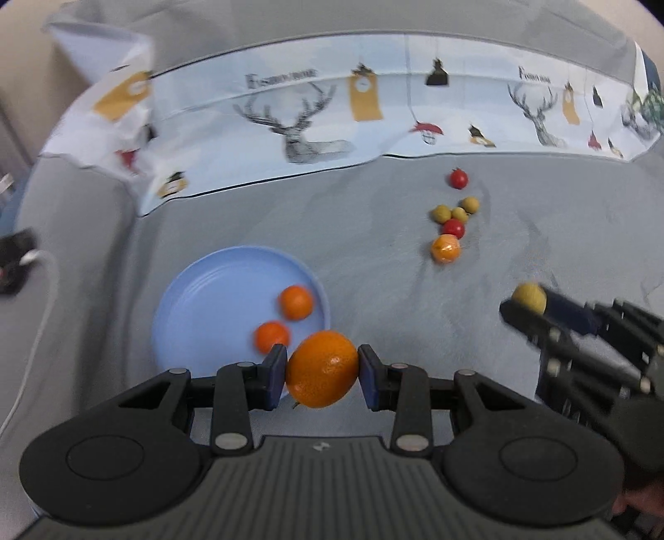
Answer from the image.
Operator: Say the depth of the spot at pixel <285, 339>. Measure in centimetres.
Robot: about 30.7 centimetres
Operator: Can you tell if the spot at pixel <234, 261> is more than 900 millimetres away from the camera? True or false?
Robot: false
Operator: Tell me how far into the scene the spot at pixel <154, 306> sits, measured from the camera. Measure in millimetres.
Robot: about 338 millimetres
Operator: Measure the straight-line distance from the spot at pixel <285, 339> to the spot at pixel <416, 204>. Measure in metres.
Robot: about 0.280 metres
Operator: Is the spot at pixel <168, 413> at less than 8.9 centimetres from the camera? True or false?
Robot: true
